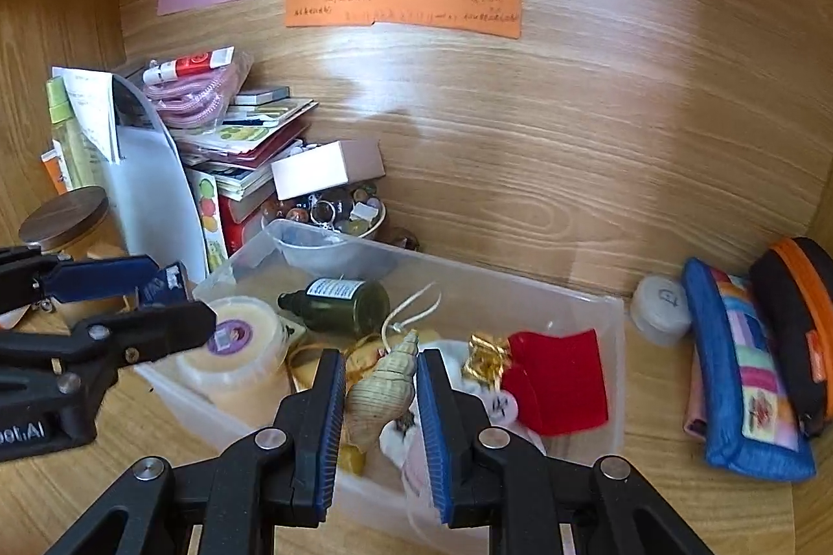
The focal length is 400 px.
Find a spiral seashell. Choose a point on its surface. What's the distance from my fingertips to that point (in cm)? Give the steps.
Where the fingertips would meet: at (380, 374), depth ≈ 12.9 cm
Spiral seashell: at (381, 396), depth ≈ 11.4 cm
Ahead = object depth - fingertip depth = 11.4 - 12.9 = -1.5 cm
Right of the fingertips ≈ 0.0 cm
Down from the fingertips ≈ 0.3 cm
Total distance = √(ahead² + right² + down²) = √((-1.5)² + 0.0² + 0.3²) = 1.5 cm
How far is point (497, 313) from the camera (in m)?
0.256
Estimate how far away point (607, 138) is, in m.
0.271
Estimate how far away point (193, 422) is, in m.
0.214
